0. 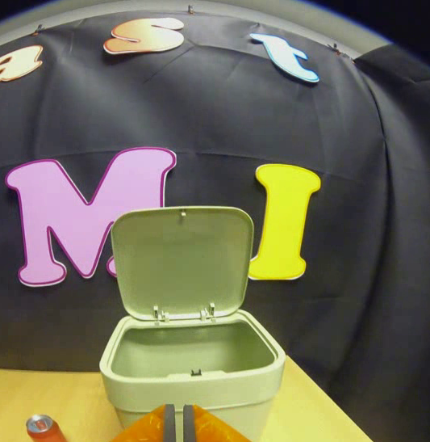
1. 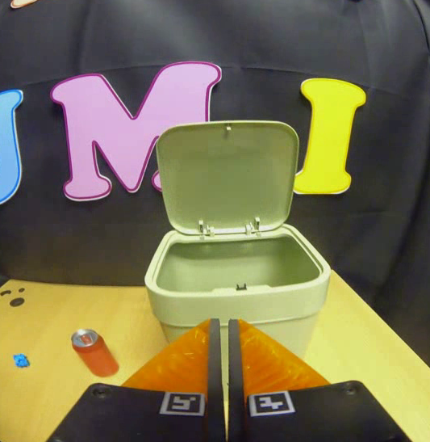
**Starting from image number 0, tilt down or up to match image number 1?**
down

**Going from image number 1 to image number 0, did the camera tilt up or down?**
up

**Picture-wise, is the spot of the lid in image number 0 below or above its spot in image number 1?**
below

